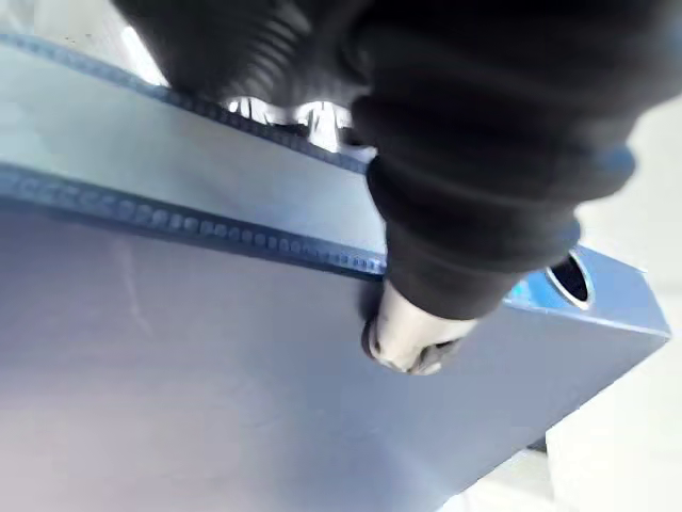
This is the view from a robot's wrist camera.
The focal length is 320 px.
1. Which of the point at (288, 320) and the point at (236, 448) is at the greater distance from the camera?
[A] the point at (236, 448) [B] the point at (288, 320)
[A] the point at (236, 448)
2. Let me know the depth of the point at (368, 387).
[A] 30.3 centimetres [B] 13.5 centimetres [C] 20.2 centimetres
[B] 13.5 centimetres
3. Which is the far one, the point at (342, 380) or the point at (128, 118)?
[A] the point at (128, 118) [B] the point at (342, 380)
[B] the point at (342, 380)
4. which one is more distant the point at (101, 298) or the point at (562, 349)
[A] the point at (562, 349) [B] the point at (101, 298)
[A] the point at (562, 349)
